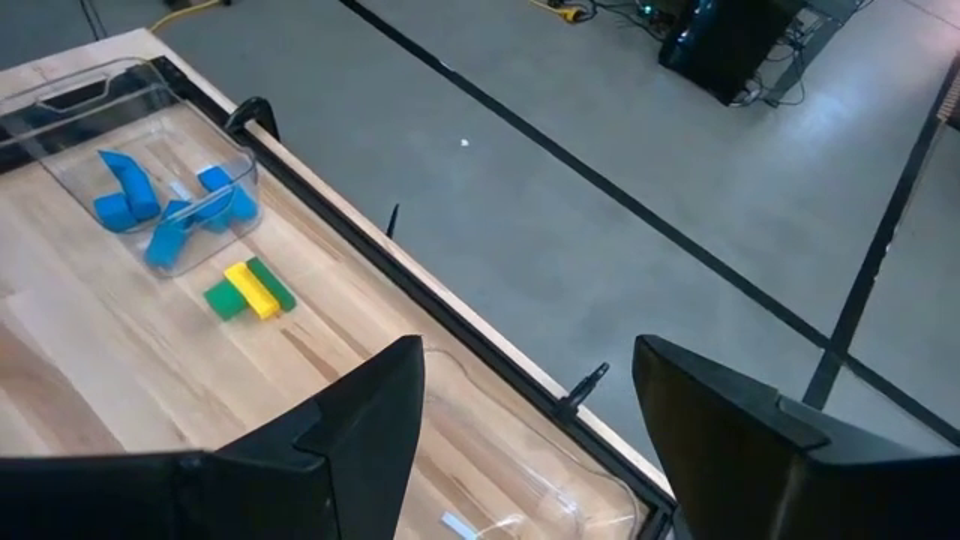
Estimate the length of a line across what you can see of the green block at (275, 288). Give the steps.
Real size: about 8.0 cm
Edge pixels: (251, 258), (292, 308)
Apparent size = sqrt((292 - 251)^2 + (308 - 258)^2) = 65 px
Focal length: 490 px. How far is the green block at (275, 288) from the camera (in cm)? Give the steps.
Distance from the camera = focal length * real size / apparent size = 490 * 8.0 / 65 = 60.3 cm
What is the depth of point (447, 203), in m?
1.88
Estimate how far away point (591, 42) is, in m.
2.71
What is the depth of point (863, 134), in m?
2.67
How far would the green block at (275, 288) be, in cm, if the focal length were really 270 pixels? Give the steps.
Distance from the camera = focal length * real size / apparent size = 270 * 8.0 / 65 = 33.2 cm
